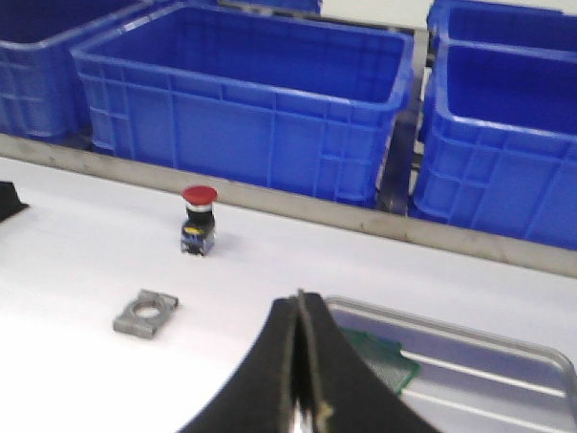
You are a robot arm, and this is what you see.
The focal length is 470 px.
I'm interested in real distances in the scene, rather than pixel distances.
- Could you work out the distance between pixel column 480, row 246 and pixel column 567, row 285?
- I'd say 10.6 centimetres.
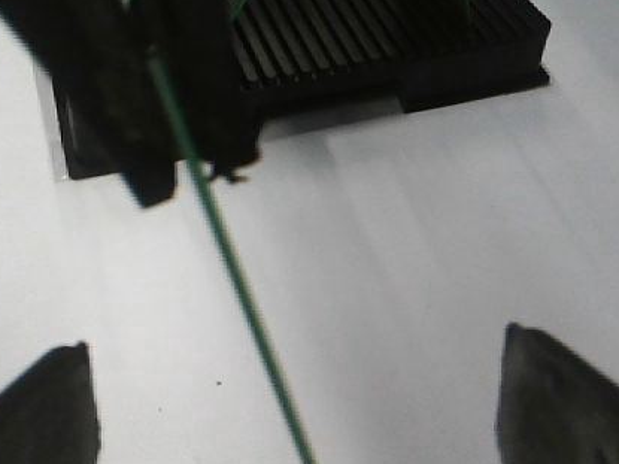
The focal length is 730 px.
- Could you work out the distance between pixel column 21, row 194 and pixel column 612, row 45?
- I'd say 35.1 centimetres.
